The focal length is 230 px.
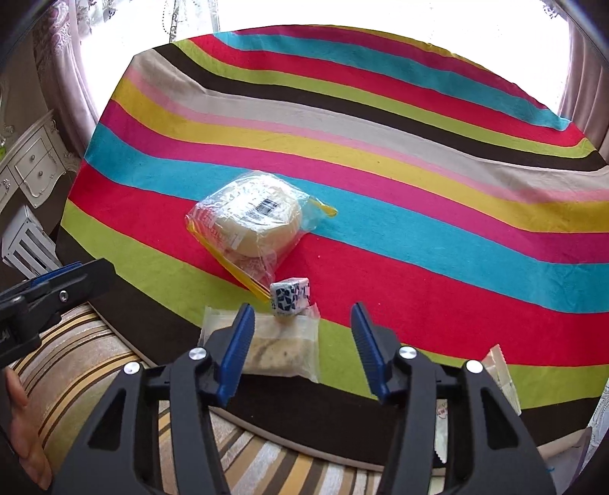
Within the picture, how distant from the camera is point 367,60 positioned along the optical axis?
0.34 m

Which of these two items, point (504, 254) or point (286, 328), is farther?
point (504, 254)

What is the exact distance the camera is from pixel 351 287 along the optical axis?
0.17m

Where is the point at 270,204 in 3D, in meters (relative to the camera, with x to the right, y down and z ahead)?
(-0.025, -0.034, 0.170)

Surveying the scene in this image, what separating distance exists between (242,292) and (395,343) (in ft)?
0.40

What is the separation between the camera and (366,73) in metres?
0.35

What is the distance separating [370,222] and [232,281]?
0.432 ft

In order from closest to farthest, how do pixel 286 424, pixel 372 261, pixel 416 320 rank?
pixel 286 424 < pixel 416 320 < pixel 372 261

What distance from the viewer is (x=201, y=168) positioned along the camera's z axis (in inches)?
10.41

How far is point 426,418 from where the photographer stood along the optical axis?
0.04 meters

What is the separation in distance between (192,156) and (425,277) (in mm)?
315

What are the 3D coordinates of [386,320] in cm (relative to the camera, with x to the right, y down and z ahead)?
(6.0, 5.0, 15.7)

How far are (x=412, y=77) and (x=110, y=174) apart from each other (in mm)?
570

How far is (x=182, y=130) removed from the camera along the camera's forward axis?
0.31m

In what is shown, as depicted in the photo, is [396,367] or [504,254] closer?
[396,367]

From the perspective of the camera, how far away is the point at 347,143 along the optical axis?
28.4 cm

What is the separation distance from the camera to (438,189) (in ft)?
0.78
